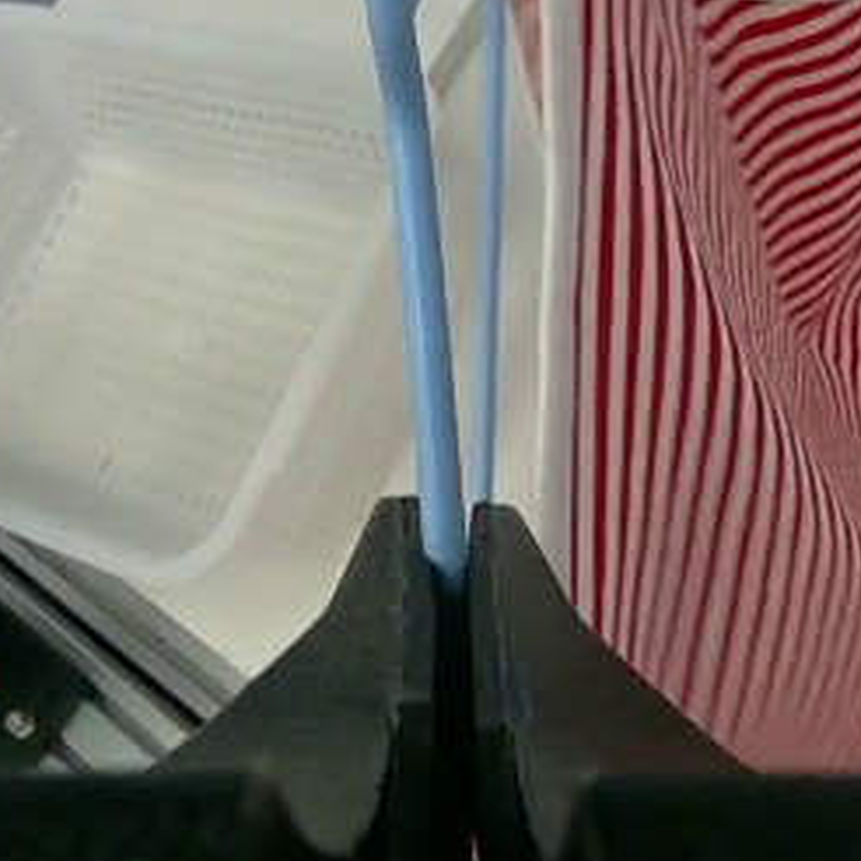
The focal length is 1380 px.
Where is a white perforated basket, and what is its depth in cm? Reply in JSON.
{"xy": [89, 306], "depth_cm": 79.1}
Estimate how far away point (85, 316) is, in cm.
78.8
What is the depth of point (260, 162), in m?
0.754
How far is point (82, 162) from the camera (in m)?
0.835
